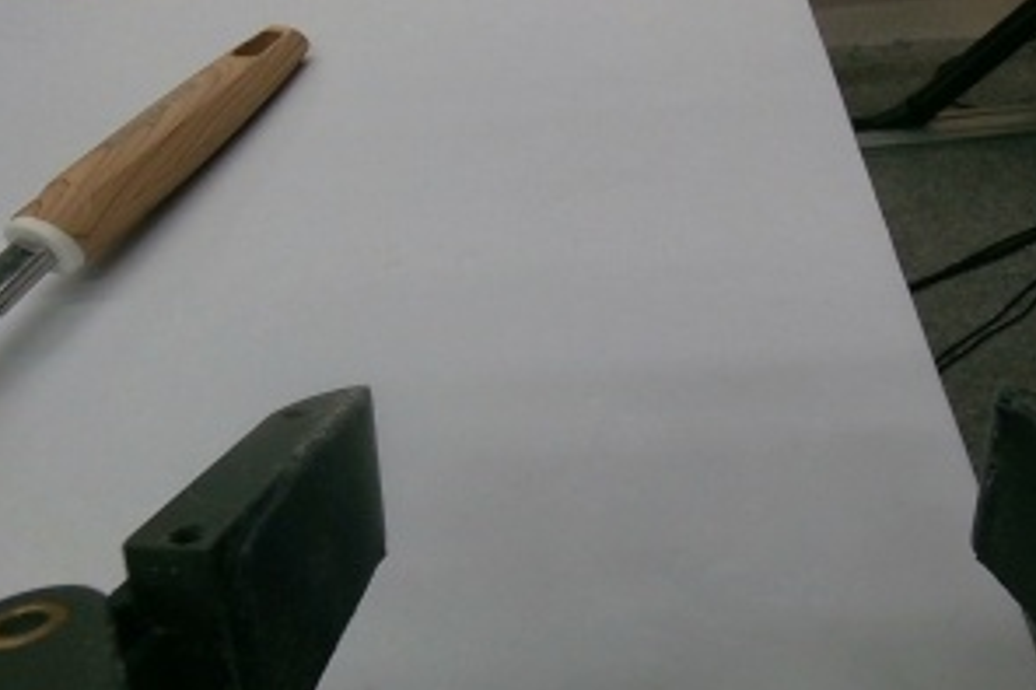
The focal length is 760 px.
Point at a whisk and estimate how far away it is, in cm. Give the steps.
Position in the image: (92, 204)
Endpoints: (22, 208), (83, 266)
Size in the image = √((83 − 22)² + (266 − 208)²) = 84 px
Physical size ≈ 2.1 cm
Distance from the camera = focal length × physical size / size in the image = 760 × 2.1 / 84 = 19.0 cm
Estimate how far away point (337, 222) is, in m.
0.209
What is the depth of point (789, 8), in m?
0.249
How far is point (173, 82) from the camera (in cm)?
27.7
